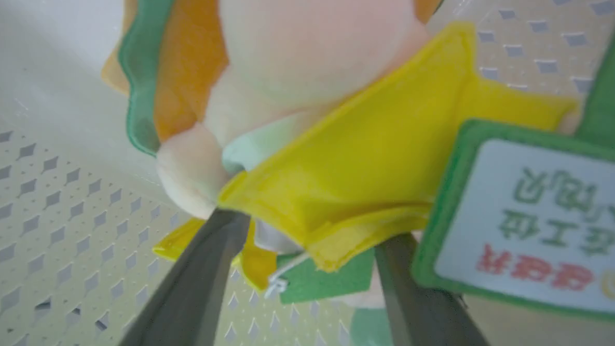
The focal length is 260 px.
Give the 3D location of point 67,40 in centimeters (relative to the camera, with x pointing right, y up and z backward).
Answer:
(-13.3, 7.3, -13.1)

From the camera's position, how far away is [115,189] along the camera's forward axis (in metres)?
0.155

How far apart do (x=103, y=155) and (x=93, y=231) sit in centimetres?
4.9

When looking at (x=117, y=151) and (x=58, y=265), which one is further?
(x=117, y=151)

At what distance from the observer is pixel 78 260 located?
4.97 inches

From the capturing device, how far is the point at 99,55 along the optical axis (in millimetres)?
136

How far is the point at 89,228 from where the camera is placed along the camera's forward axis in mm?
136

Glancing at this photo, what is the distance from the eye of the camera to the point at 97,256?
0.436 feet

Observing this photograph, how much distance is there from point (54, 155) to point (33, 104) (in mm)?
32

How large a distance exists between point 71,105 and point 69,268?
0.095 m

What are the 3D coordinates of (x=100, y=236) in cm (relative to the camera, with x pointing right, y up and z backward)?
(-11.4, -3.5, -13.8)

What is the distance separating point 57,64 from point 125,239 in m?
0.108

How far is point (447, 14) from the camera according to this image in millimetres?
129

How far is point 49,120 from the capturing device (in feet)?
0.460

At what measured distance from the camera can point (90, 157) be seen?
0.152m

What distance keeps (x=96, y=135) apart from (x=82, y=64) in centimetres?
4.3

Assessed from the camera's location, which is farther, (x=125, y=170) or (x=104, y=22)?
(x=125, y=170)

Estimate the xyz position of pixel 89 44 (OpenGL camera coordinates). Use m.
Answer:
(-0.121, 0.071, -0.133)

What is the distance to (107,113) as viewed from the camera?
156 mm
